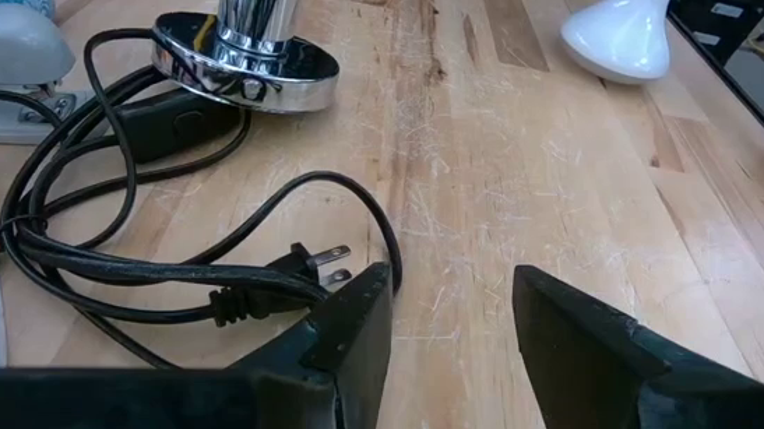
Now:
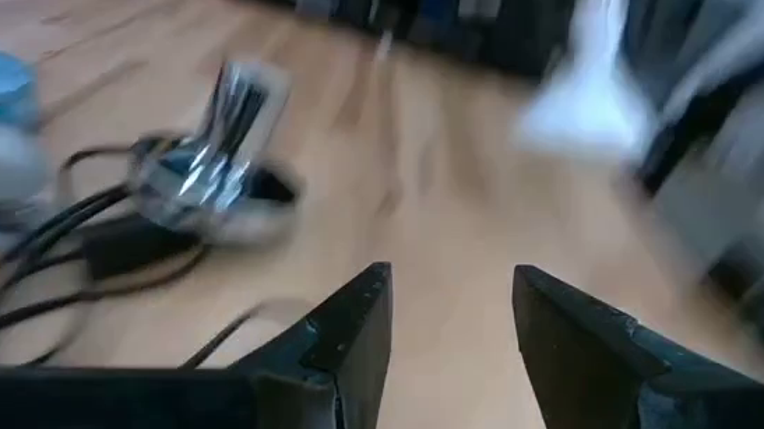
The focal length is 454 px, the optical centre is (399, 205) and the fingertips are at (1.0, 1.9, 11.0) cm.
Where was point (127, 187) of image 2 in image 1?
[157, 68]
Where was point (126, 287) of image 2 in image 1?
[173, 167]
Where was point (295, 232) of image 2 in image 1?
[338, 104]
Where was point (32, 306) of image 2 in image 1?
[83, 190]
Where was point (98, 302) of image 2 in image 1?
[146, 184]
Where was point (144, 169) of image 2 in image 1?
[170, 46]
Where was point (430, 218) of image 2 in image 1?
[479, 88]
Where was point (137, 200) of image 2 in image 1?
[170, 80]
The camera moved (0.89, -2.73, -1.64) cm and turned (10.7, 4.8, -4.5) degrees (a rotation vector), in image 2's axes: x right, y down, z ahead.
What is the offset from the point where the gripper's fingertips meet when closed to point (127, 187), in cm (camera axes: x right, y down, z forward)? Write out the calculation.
In image 1: (157, 68)
Lens distortion: small
Without the rotation = (157, 68) rotated by (-10.7, -4.8, 4.5) degrees = (126, 132)
Disparity in y = 132 - 187 = -55 px
Pixels from centre = 132 - 205 = -73 px
Depth = (focal length · move down - pixels from centre · move ahead) / disparity = (454 · (-2.73) - (-73) · (-1.64)) / (-55) = (-1239.42 - 119.72) / (-55) = -1359.14 / (-55) = 24.7 cm
Right of the camera = (x - centre x) · depth / focal length = (127 - 399) · 24.7 / 454 = -14.8 cm
Down from the camera = (y - centre y) · depth / focal length = (187 - 205) · 24.7 / 454 = -1.0 cm
From the fingertips = (right, down, depth) - fingertips = (-14.8, -1.0, 24.7) - (1.0, 1.9, 11.0) = (-15.8, -2.9, 13.7) cm
Is that point where the fingertips would close? no
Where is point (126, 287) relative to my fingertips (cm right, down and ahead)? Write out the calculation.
In image 1: (173, 167)
Lens distortion: small
Without the rotation = (173, 167) rotated by (-10.7, -4.8, 4.5) degrees = (124, 232)
Disparity in y = 232 - 287 = -55 px
Pixels from centre = 232 - 205 = 27 px
Depth = (focal length · move down - pixels from centre · move ahead) / disparity = (454 · (-2.73) - 27 · (-1.64)) / (-55) = (-1239.42 - (-44.28)) / (-55) = -1195.14 / (-55) = 21.7 cm
Right of the camera ≈ -13.2 cm
Down from the camera ≈ 4.0 cm
From the fingertips = (right, down, depth) - fingertips = (-13.2, 4.0, 21.7) - (1.0, 1.9, 11.0) = (-14.2, 2.1, 10.7) cm
Is that point where the fingertips would close? no
